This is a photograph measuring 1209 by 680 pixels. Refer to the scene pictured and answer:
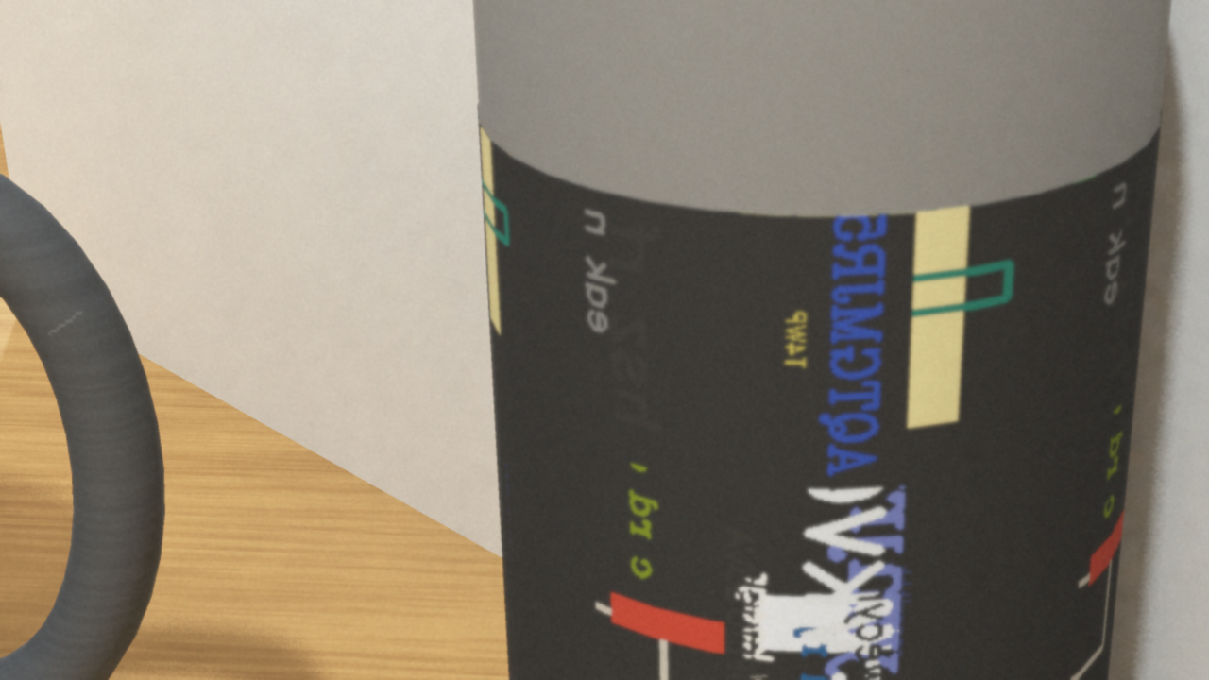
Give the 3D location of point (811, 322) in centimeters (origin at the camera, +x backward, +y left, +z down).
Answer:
(-15.9, -1.7, -0.1)

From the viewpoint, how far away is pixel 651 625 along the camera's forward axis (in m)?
0.176

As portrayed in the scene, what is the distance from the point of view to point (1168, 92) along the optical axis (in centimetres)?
19.3

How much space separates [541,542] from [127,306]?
0.708ft

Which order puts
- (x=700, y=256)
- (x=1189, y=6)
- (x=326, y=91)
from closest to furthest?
(x=700, y=256)
(x=1189, y=6)
(x=326, y=91)

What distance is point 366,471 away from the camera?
331 millimetres

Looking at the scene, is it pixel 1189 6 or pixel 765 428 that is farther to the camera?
pixel 1189 6

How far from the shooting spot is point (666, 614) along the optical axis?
175mm

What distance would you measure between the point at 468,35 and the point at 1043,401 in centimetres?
12.9

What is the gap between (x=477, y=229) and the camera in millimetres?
286

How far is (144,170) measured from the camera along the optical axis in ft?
1.173

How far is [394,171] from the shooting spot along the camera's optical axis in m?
0.298

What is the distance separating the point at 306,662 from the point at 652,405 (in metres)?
0.131

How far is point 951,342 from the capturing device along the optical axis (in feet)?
0.529

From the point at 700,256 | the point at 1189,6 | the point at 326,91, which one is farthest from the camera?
the point at 326,91

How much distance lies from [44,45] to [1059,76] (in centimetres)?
26.2

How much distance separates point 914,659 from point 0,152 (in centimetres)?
38.1

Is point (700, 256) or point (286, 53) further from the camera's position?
point (286, 53)

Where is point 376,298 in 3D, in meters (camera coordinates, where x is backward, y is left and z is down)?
(-0.312, 0.036, -0.007)

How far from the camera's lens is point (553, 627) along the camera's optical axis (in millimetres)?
187

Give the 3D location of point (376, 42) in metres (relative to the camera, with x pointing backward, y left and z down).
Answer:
(-0.291, 0.034, -0.044)

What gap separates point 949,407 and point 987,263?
13mm
